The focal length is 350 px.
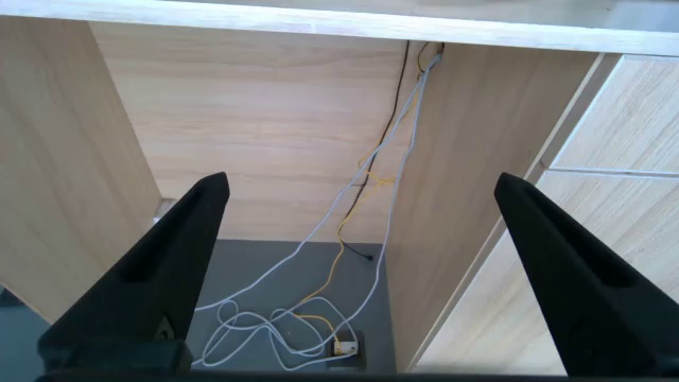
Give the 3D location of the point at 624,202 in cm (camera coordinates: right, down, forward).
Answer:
(32.1, 0.1, 41.1)

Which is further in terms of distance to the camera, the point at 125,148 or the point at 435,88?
the point at 125,148

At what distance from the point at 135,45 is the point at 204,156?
12.26 inches

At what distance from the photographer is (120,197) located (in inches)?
34.30

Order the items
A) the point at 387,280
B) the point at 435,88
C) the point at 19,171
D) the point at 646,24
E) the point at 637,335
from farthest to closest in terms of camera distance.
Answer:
1. the point at 387,280
2. the point at 435,88
3. the point at 19,171
4. the point at 646,24
5. the point at 637,335

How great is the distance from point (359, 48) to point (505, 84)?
0.385 metres

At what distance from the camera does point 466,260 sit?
0.571 metres

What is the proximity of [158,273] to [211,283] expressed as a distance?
1149mm

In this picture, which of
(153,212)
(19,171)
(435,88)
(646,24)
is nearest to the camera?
(646,24)

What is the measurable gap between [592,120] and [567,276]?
306mm

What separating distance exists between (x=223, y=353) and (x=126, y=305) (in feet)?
3.495

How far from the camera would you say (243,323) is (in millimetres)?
1068

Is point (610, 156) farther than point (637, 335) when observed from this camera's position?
Yes

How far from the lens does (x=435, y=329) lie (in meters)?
0.706

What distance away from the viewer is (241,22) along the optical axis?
0.257 meters

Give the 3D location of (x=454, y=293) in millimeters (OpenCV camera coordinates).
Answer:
(191, 158, 613)

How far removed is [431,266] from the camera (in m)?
0.745

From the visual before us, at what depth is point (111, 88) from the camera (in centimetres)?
81.6

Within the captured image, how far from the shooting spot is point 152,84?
0.827m

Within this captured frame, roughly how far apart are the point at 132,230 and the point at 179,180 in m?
0.195

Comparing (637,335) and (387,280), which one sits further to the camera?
(387,280)

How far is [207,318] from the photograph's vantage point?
1.070 metres

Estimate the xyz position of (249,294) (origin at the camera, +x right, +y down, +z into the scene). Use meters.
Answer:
(-0.290, 0.292, 1.117)
